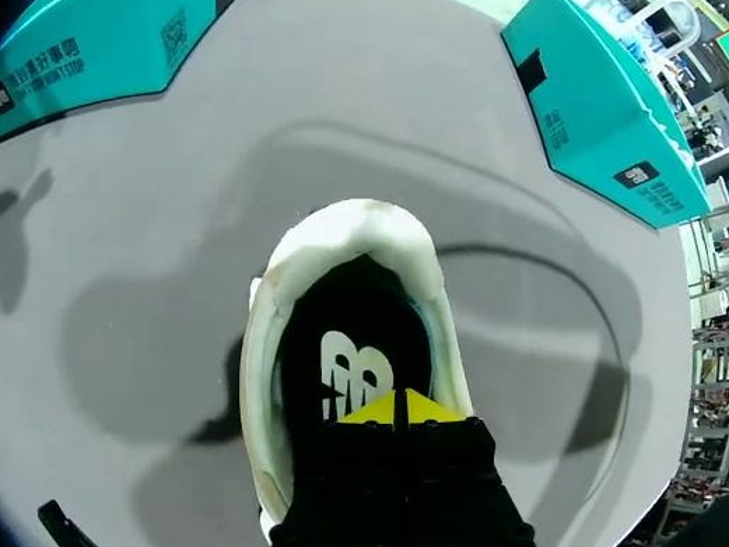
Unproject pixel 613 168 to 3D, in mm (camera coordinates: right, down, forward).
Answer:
(279, -126, 235)

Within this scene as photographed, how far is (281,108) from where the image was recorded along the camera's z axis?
20.4 cm

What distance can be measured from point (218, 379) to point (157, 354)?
0.045m

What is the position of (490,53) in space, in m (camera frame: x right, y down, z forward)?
(0.162, -0.311, 0.302)

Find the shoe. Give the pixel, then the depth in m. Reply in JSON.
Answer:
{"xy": [272, 368], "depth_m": 0.091}

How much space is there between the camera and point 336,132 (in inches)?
8.31

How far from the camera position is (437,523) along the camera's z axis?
0.046 meters

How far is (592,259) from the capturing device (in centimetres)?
26.2

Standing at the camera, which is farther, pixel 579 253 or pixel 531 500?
pixel 579 253

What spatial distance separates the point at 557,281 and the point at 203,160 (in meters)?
0.317

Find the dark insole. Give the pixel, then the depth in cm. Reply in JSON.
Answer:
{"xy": [354, 347], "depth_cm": 10.7}

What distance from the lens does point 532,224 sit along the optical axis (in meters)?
0.243

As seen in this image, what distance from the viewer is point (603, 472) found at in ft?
0.700

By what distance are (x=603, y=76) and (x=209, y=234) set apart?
38.0cm

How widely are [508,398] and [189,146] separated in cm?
31.3

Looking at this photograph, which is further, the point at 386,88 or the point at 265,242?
the point at 386,88

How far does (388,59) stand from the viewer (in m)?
0.246

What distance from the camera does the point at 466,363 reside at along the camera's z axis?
7.76 inches

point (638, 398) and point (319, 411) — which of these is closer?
point (319, 411)
